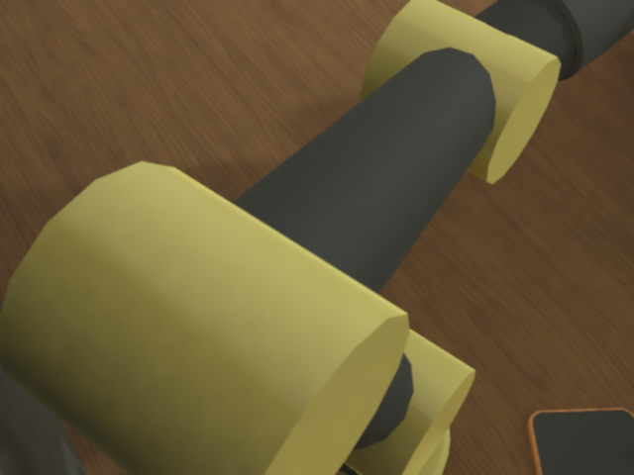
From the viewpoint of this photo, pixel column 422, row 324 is 61.4 cm away.
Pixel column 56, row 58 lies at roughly 77.4 cm from the camera.
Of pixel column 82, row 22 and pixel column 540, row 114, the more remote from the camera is pixel column 82, row 22.
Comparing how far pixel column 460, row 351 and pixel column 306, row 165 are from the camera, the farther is pixel column 460, row 351.
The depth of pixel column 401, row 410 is 41.7 cm.
